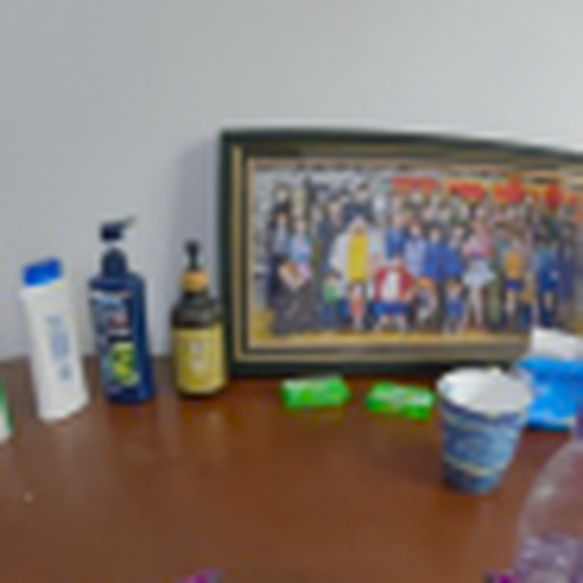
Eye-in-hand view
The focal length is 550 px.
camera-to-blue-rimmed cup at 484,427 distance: 48 centimeters
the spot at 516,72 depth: 76 centimeters
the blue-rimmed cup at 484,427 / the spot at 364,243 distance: 36 centimeters
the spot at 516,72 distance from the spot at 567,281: 34 centimeters
